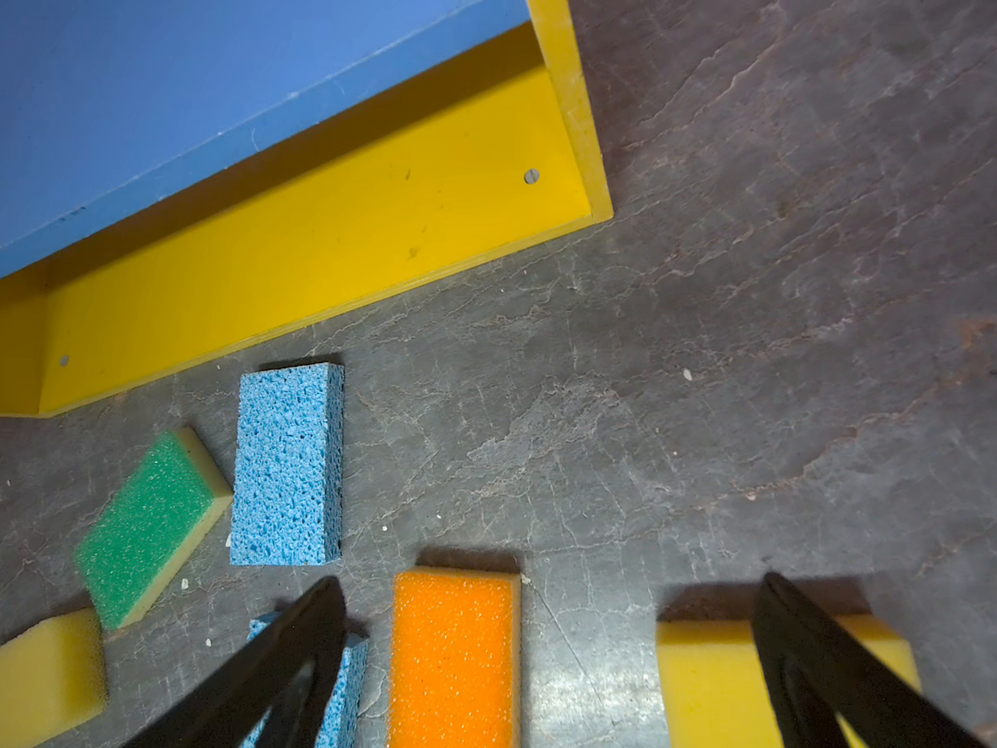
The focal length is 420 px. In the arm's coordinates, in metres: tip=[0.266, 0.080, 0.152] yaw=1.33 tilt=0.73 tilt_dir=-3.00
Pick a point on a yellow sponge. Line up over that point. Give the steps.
Yellow sponge: pixel (704, 680)
Spot straight below the gripper: (621, 516)
Error right in the image ~ 0.037 m
Error up in the image ~ -0.058 m
Image right, in the arm's axes = (cos(yaw), sin(yaw)) = (cos(1.33), sin(1.33)) = (0.238, 0.971)
Image up, in the arm's axes = (-sin(yaw), cos(yaw)) = (-0.971, 0.238)
Move = error right * image right + error up * image up = 0.037 * (0.238, 0.971) + (-0.058) * (-0.971, 0.238) = (0.065, 0.022) m
New position = tip + move = (0.266, 0.080) + (0.065, 0.022) = (0.331, 0.102) m
Length of the move = sqrt(0.065**2 + 0.022**2) = 0.069 m
Lined up already (within 0.02 m)? 0.069 >= 0.02, so no
